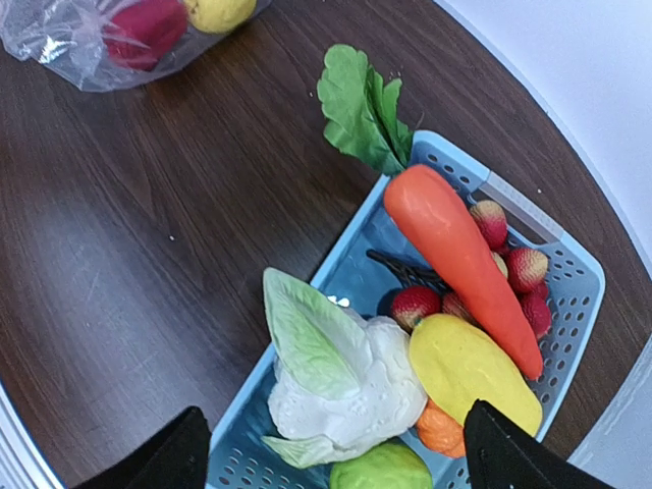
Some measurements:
Operator: Suppose the red pepper located at (x=144, y=31) gets nudged to the right in the picture; would it end up more centred?
Robot: yes
Operator: A bar sliding in from the right side of the image would reach which one last, the red pepper located at (x=144, y=31) or the yellow fruit located at (x=460, y=367)?
Robot: the red pepper
Operator: A graduated filter darkens the photo progressively toward its top edge. Which of the red pepper located at (x=144, y=31) or the yellow fruit located at (x=460, y=367) gets darkened more?
Robot: the red pepper
Operator: If you pan a magnifier downward starting at the photo's top edge, which of the red pepper located at (x=144, y=31) or the yellow fruit located at (x=460, y=367) does it pass over first?
Robot: the red pepper
